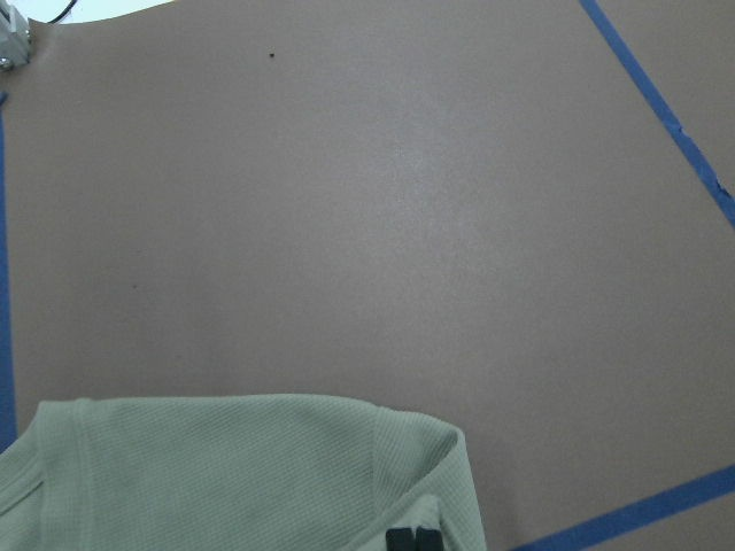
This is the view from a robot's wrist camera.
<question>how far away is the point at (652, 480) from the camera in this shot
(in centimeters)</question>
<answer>Roughly 23.9 cm from the viewpoint.</answer>
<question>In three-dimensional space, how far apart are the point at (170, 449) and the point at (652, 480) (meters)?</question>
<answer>Straight line: 0.225 m.</answer>
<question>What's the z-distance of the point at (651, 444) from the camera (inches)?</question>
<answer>I'd say 9.7 in.</answer>
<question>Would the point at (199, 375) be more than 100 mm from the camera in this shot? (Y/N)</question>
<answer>Y.</answer>
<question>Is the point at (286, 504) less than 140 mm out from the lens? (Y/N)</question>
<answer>N.</answer>
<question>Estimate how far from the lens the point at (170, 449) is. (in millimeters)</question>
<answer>Its depth is about 257 mm.</answer>
